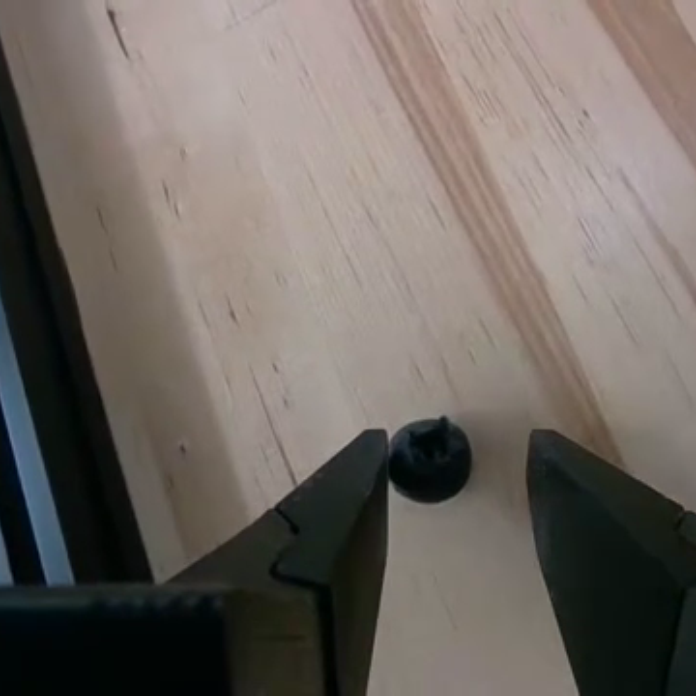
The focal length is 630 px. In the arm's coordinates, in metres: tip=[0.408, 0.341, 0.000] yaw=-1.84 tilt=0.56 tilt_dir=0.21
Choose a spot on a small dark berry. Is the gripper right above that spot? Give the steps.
Small dark berry: pixel (428, 461)
Where the gripper would land: (471, 462)
Error right in the image ≈ -0.007 m
Error up in the image ≈ 0.000 m
Image right, in the arm's axes = (cos(yaw), sin(yaw)) = (cos(-1.84), sin(-1.84)) = (-0.266, -0.964)
Image up, in the arm's axes = (-sin(yaw), cos(yaw)) = (0.964, -0.266)
Move = error right · image right + error up · image up = -0.007 · (-0.266, -0.964) + 0.000 · (0.964, -0.266) = (0.002, 0.007) m
Target = tip + move = (0.408, 0.341) + (0.002, 0.007) = (0.410, 0.348) m
Distance to move = √(0.002² + 0.007²) = 0.007 m
Lined up (within 0.02 m)? 0.007 < 0.02, so yes
